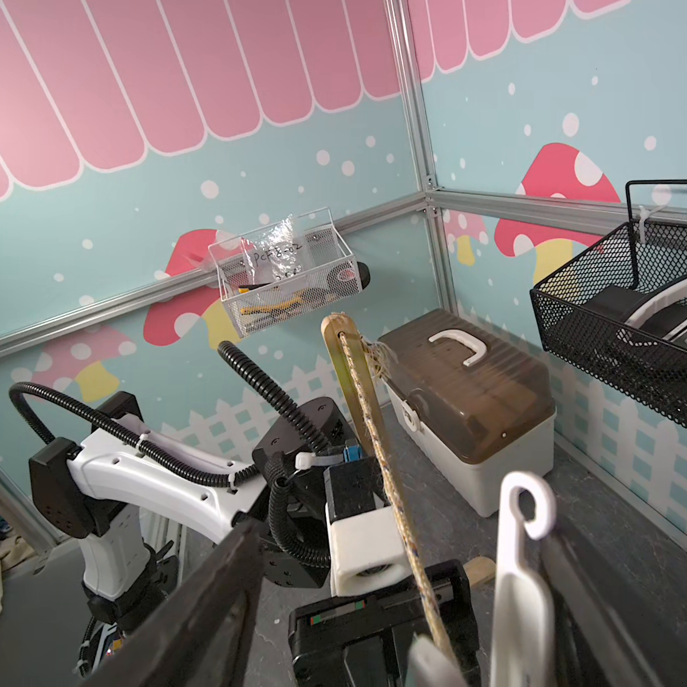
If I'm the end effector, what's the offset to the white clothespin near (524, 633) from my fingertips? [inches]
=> right by 0.9 / down by 0.2 / back by 0.5
